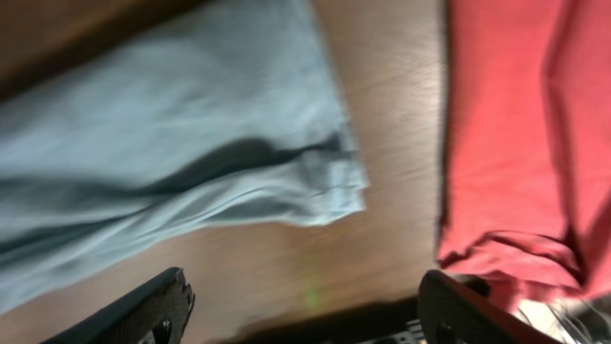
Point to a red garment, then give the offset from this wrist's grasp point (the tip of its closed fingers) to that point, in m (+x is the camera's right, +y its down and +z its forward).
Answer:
(516, 143), offset (0.123, -0.050, 0.081)

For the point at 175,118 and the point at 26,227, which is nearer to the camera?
the point at 175,118

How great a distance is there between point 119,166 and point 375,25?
158 mm

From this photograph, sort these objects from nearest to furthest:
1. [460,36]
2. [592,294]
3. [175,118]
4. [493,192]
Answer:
[460,36] < [175,118] < [493,192] < [592,294]

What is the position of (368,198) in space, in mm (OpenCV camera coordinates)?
(44, 18, 210)

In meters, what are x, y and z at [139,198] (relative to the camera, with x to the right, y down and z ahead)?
(-0.102, 0.017, 0.192)

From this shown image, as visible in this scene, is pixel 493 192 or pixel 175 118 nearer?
pixel 175 118

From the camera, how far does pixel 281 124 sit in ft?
0.548

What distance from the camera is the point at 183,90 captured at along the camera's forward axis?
0.151m

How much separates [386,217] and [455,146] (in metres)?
0.073

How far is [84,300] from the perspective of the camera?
0.273 metres

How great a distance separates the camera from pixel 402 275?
0.279 metres

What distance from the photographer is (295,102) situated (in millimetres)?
159

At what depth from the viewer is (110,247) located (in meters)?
0.217

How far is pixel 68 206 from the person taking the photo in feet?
0.635

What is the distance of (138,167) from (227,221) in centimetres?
6.5

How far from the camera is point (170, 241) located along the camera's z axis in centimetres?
22.6

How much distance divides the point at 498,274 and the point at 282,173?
21.1 centimetres
